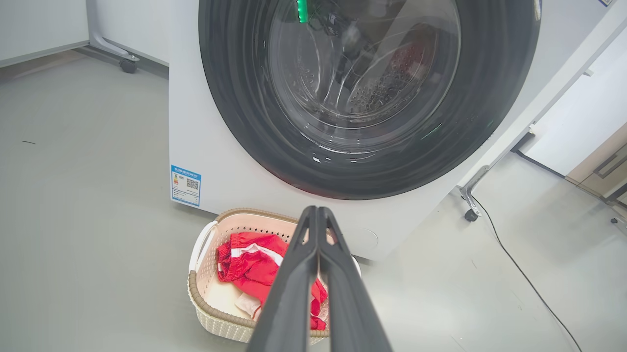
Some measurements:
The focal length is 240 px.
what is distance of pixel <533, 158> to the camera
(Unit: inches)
approx. 103.6 inches
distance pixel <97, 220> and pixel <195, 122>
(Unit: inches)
approx. 12.1 inches
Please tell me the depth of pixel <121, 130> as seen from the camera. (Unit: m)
approx. 0.695 metres
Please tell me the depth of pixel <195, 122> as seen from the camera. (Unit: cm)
approx. 42.5 centimetres
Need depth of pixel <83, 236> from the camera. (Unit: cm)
approx. 44.9 centimetres
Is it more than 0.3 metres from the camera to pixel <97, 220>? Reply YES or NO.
YES
